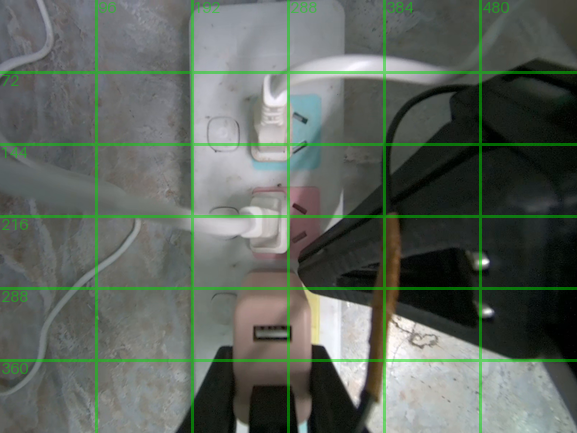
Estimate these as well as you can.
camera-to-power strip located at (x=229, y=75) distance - 12 cm
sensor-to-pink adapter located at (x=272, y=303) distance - 8 cm
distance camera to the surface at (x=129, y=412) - 16 cm
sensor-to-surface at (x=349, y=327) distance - 15 cm
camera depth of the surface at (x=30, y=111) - 15 cm
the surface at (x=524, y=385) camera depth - 15 cm
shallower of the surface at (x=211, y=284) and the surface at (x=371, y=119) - the surface at (x=211, y=284)
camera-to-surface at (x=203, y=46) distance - 12 cm
